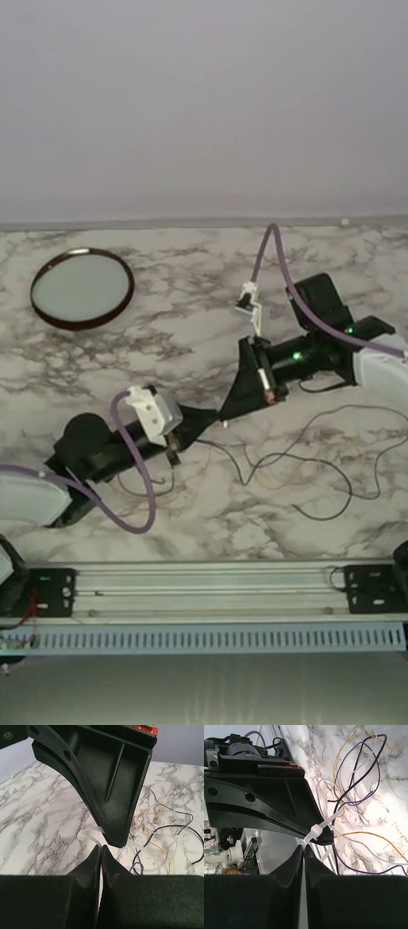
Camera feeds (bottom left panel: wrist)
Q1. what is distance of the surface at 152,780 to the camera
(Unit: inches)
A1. About 19.7 in.

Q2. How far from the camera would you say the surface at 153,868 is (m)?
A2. About 0.293 m.

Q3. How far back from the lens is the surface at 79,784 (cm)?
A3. About 13.8 cm.

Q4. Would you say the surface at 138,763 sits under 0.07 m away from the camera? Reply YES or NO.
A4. NO.

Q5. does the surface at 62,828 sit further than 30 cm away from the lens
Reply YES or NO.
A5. YES.

